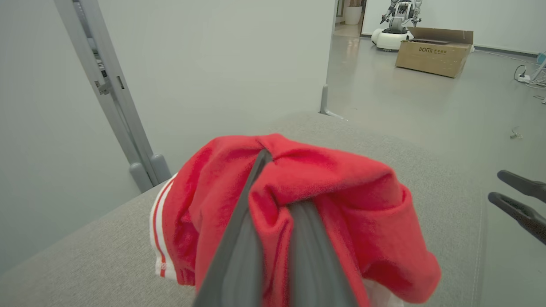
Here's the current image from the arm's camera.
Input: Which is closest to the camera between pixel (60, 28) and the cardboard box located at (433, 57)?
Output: pixel (60, 28)
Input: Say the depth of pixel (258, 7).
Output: 744 millimeters
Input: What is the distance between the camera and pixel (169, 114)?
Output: 684 millimeters
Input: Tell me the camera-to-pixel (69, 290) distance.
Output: 248 millimeters
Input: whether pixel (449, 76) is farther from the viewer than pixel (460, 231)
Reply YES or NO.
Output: YES
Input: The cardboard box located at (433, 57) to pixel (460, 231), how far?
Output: 2392 millimeters
